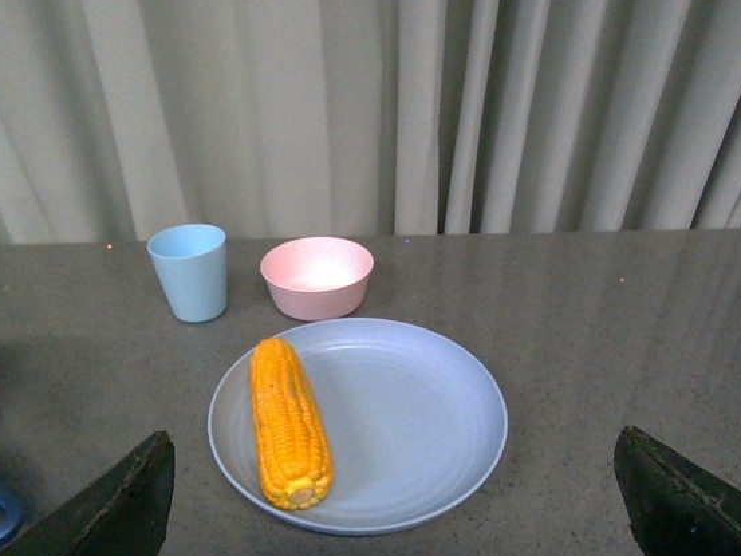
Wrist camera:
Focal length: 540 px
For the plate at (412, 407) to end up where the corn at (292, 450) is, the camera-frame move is 86 millimeters left, 13 millimeters down and 88 millimeters back.
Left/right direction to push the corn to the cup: left.
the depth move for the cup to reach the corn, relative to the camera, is closer
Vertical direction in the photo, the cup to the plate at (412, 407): down.
